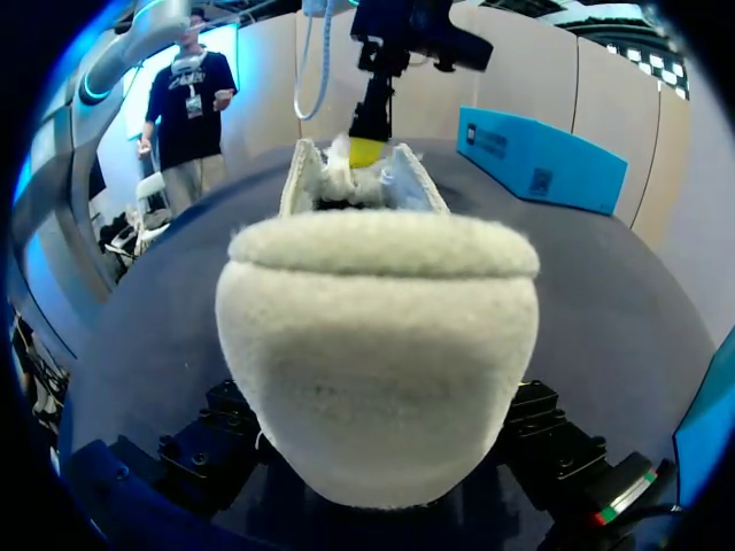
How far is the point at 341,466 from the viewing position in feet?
0.165

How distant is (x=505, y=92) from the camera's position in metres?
1.171

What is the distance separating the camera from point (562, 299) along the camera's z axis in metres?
0.178

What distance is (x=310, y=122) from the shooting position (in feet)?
4.876

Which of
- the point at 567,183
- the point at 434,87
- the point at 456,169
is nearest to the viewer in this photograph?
the point at 567,183

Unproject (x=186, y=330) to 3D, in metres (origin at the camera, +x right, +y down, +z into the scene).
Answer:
(-0.168, 0.041, 0.153)

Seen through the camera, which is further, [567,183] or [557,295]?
[567,183]

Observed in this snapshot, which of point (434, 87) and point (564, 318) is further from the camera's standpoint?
point (434, 87)

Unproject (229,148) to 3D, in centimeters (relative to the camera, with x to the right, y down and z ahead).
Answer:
(-131.3, -113.6, 151.2)

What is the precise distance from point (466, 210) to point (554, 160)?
0.677ft

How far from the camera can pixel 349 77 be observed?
1172 mm

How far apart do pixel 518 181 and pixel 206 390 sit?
18.92 inches

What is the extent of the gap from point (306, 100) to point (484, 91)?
4.316 feet

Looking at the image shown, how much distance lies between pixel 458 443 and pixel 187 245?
37.3cm

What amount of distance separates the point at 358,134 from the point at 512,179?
0.945 feet

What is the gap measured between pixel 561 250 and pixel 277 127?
205.8 centimetres

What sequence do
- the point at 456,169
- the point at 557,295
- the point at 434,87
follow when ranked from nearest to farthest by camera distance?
the point at 557,295
the point at 456,169
the point at 434,87

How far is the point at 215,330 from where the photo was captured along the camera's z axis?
0.155m

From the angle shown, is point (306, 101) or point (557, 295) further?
point (306, 101)

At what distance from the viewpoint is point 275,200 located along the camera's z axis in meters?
0.339

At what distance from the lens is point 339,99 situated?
1307mm

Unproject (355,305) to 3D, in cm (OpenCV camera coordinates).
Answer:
(-0.5, 0.4, 4.1)

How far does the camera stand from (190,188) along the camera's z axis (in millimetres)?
873
